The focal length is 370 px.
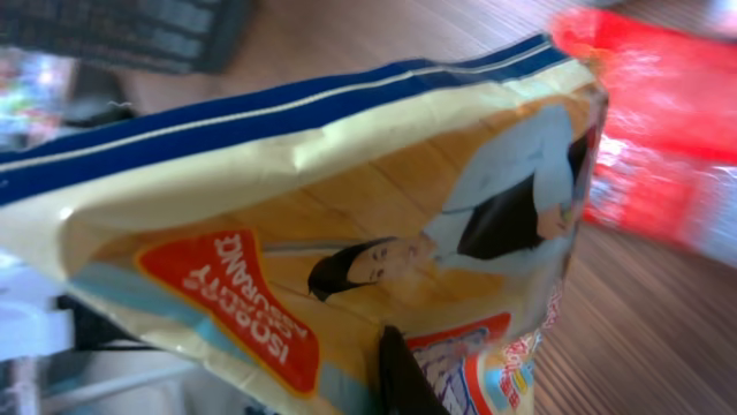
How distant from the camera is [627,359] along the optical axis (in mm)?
199

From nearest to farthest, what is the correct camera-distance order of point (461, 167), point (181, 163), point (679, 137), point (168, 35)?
point (181, 163) → point (461, 167) → point (679, 137) → point (168, 35)

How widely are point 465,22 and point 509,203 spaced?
0.694ft

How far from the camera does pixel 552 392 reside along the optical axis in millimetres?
222

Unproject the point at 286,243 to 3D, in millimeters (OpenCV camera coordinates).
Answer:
(-14, 7, 68)

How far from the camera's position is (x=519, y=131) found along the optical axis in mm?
88

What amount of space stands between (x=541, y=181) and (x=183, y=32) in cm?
45.4

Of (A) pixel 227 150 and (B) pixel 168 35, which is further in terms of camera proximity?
(B) pixel 168 35

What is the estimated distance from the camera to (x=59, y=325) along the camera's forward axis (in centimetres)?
28.0

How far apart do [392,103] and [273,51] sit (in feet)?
1.215

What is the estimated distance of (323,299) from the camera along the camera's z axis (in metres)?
0.077

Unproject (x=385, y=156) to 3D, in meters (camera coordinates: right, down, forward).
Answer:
(0.004, -0.010, 0.072)

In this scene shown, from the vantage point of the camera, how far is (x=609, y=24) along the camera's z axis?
199mm

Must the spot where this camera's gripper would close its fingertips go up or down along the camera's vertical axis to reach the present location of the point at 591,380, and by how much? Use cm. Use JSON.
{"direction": "down", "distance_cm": 6.4}

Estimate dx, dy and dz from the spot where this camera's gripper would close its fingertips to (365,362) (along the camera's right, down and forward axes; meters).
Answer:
(0.000, -0.001, -0.013)

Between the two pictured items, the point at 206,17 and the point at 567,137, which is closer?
the point at 567,137

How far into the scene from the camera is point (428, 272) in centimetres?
9.2

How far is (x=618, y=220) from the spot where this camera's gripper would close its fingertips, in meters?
0.175

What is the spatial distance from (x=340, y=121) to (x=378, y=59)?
0.263 metres

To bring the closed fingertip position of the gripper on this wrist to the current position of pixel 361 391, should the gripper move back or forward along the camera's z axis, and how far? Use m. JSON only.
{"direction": "back", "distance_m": 0.017}

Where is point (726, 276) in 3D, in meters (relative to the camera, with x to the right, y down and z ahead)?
(0.171, 0.033, 0.176)

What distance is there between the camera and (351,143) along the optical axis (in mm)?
69

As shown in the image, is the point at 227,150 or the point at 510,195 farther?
the point at 510,195

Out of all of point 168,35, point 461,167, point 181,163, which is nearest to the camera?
point 181,163

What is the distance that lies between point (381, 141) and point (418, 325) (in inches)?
2.05

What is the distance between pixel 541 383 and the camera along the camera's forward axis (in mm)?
225

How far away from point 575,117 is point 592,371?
17.7 cm
